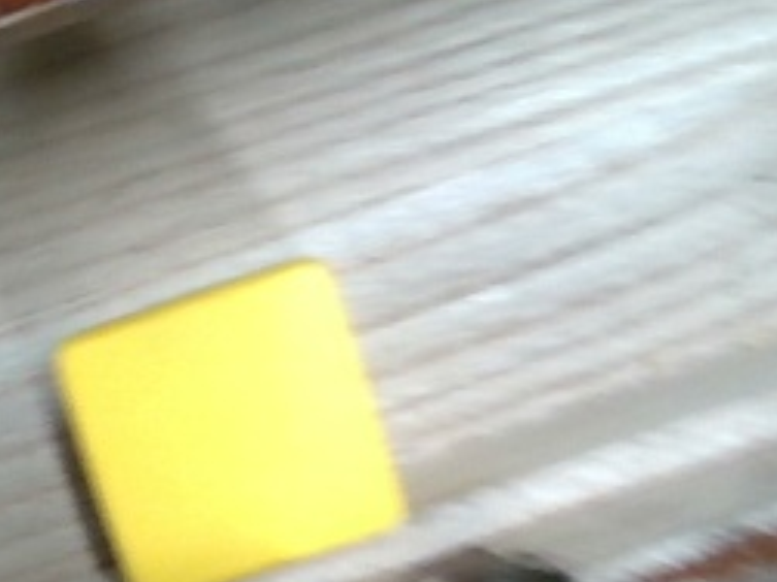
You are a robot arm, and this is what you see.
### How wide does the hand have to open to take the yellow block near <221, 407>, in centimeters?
5.0 cm

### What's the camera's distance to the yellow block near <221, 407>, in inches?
8.0 in

